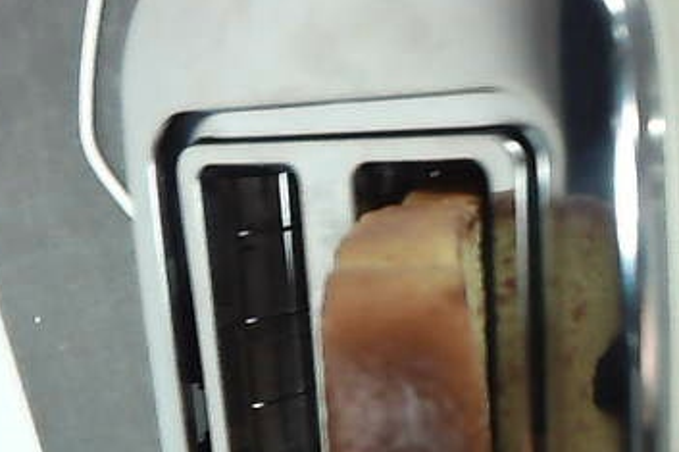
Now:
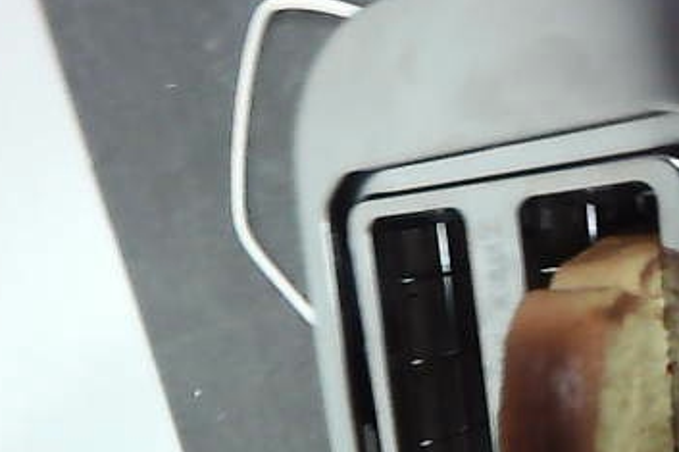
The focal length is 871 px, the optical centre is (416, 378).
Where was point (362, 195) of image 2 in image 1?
[192, 138]
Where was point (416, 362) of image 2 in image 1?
[249, 320]
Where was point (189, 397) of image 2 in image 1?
[28, 323]
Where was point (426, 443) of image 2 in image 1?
[258, 405]
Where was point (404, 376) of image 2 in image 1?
[235, 332]
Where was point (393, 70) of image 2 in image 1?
[228, 5]
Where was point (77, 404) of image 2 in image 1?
out of view
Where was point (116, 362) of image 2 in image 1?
out of view
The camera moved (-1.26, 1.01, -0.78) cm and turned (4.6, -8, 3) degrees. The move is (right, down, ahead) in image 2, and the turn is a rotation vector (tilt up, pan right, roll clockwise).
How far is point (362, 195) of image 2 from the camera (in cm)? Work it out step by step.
Match in image 1: (192, 138)
Lens distortion: small
Without the rotation = (192, 138) rotated by (-4.6, 8, -3) degrees = (311, 225)
Parallax in x = 311 - 362 = -51 px
Pixels from centre = 311 - 416 = -105 px
Depth = (focal length × move right - pixels from centre × move ahead) / parallax = (871 × (-1.26) - (-105) × (-0.78)) / (-51) = (-1097.46 - 81.9) / (-51) = -1179.36 / (-51) = 23.1 cm
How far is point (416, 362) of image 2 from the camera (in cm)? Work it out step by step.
Match in image 1: (249, 320)
Lens distortion: small
Without the rotation = (249, 320) rotated by (-4.6, 8, -3) degrees = (372, 396)
Parallax in x = 372 - 416 = -44 px
Pixels from centre = 372 - 416 = -44 px
Depth = (focal length × move right - pixels from centre × move ahead) / parallax = (871 × (-1.26) - (-44) × (-0.78)) / (-44) = (-1097.46 - 34.32) / (-44) = -1131.78 / (-44) = 25.7 cm
